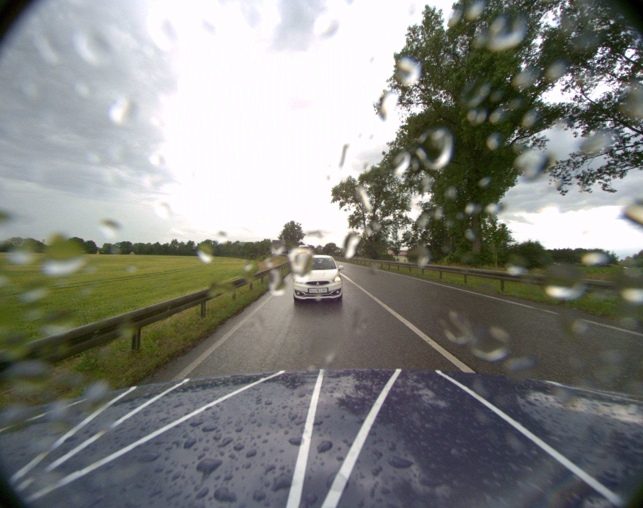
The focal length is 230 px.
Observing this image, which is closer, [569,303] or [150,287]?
[569,303]

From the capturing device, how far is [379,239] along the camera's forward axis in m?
53.3

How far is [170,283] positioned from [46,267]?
1485 inches

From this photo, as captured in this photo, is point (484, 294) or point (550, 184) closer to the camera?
point (484, 294)

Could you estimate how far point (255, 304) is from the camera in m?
7.76

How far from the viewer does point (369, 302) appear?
7.49 metres

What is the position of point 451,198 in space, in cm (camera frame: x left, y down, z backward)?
(-1437, -647, -2518)

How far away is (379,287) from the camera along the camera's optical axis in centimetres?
1053

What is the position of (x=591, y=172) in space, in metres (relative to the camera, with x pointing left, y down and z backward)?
(-24.41, -7.62, -20.52)

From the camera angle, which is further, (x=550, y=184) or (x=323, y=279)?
(x=550, y=184)

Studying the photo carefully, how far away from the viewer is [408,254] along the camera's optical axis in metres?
57.4

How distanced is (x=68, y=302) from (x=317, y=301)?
54.2ft

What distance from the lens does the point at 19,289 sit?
18.1m

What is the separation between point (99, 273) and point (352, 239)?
48.5 m

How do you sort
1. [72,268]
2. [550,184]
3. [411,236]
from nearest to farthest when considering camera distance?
[550,184] < [72,268] < [411,236]

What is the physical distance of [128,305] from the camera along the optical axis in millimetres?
12977

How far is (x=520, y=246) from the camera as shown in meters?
35.6

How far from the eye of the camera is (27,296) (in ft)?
50.5

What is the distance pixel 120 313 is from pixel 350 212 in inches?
1899

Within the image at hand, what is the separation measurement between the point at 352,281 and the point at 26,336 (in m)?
13.2

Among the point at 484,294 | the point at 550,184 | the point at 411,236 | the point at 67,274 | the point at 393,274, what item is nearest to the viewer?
the point at 484,294

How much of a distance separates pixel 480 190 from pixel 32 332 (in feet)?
111

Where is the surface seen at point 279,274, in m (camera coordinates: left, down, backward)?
(3.32, 1.36, -17.32)
